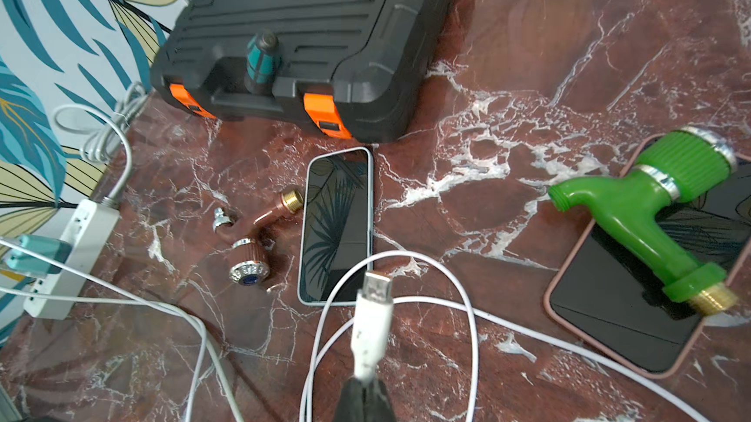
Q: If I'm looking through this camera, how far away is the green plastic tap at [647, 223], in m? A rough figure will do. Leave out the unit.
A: 0.18
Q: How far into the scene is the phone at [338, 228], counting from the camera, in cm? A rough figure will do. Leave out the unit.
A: 29
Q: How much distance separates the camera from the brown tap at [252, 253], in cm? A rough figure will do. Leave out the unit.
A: 29
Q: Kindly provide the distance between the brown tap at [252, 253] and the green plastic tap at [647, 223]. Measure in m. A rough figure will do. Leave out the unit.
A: 0.31
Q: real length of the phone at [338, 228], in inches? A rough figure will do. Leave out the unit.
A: 5
